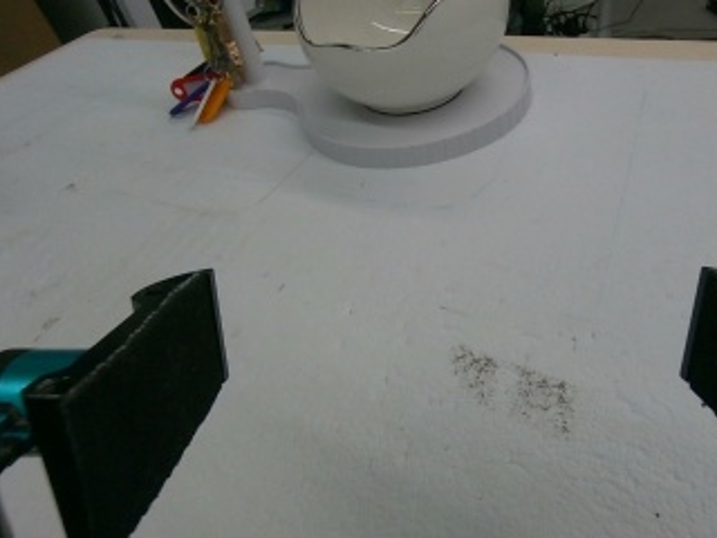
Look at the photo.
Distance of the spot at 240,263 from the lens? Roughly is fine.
about 27 cm

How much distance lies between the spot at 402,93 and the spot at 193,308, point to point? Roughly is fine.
about 24 cm

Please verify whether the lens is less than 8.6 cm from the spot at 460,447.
no

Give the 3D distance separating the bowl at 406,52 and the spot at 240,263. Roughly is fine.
about 15 cm

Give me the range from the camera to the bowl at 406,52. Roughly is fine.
about 27 cm

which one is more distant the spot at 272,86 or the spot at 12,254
the spot at 272,86

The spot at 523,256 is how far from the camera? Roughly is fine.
about 23 cm

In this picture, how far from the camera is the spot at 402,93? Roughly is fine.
about 29 cm

